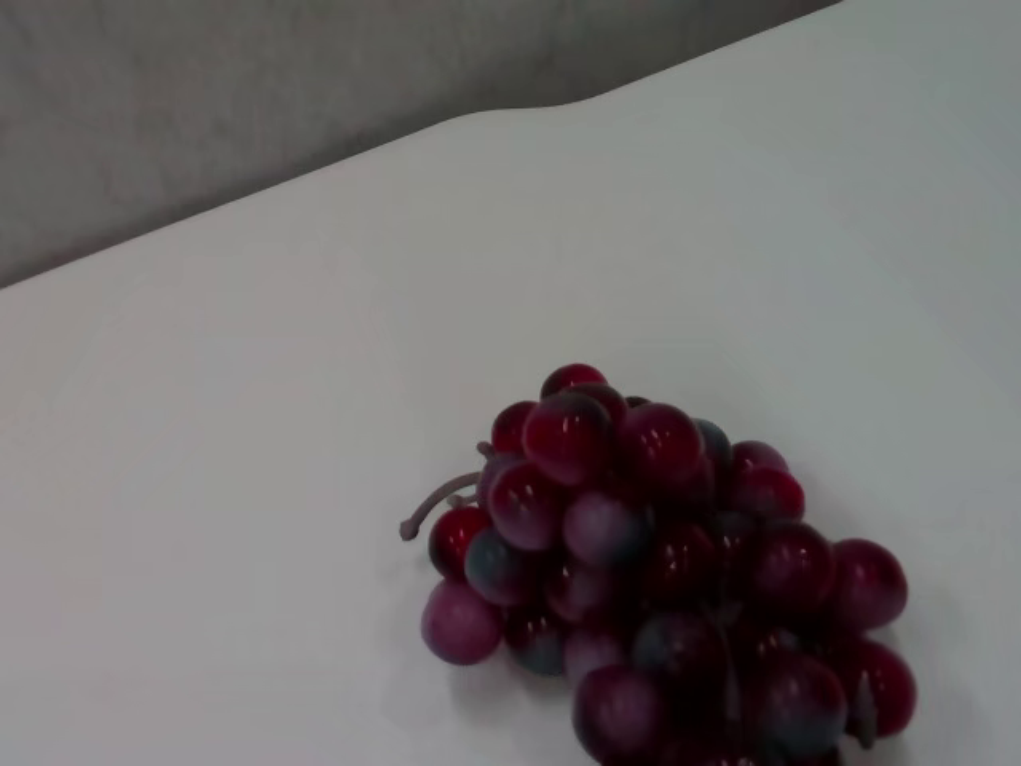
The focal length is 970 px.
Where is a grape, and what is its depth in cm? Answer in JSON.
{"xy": [670, 575], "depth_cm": 17.2}
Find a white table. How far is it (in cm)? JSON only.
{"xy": [241, 477], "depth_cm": 26.4}
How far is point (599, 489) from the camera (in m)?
0.174
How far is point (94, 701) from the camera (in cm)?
22.8
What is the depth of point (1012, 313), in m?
0.240
